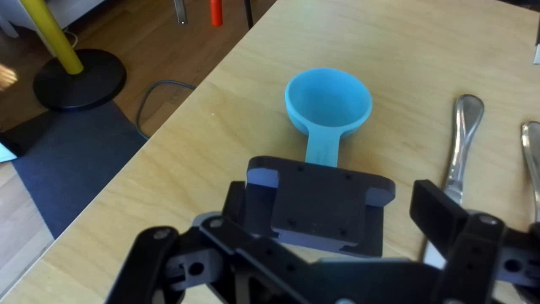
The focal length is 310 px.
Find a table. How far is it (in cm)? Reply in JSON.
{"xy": [405, 47], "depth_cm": 34.2}
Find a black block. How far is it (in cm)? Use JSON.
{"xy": [319, 202], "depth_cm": 18.3}
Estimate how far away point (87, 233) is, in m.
0.212
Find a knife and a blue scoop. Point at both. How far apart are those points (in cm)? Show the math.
Knife: pixel (460, 152), depth: about 26.3 cm
Blue scoop: pixel (329, 96), depth: about 26.6 cm
Offset across the image: about 12.1 cm
Depth offset = 26.6 - 26.3 = 0.3 cm
Distance = sqrt(offset across the image^2 + depth offset^2) = sqrt(12.1^2 + 0.3^2) = 12.1 cm
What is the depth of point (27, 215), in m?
0.990
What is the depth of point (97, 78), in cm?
124.1
